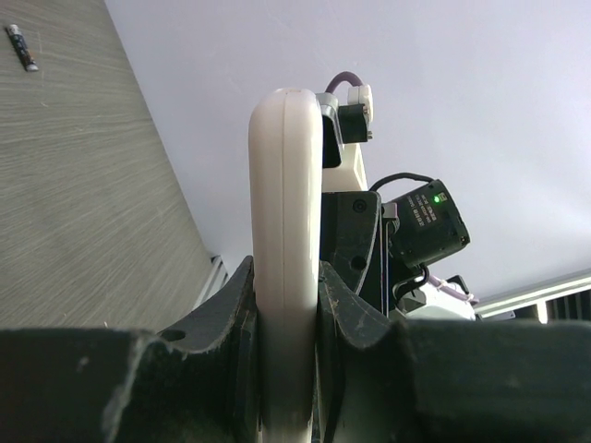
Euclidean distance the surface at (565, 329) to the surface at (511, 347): 0.6 cm
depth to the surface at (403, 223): 27.5 cm
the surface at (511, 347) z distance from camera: 3.3 cm
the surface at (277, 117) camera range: 8.3 cm
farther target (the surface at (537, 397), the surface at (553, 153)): The surface at (553, 153)
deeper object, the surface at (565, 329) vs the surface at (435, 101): The surface at (435, 101)
